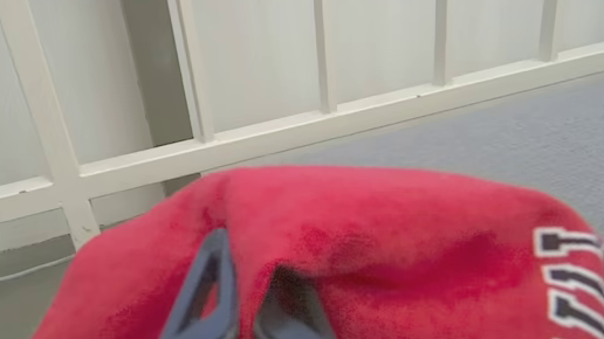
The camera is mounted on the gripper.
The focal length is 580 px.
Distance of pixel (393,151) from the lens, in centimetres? 47.9 cm
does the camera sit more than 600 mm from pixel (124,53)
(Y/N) Y
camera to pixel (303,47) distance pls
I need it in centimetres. 102.4 cm
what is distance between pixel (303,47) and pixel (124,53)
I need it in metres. 0.309 m
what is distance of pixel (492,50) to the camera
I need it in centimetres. 110.5 cm
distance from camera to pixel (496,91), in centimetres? 91.1 cm
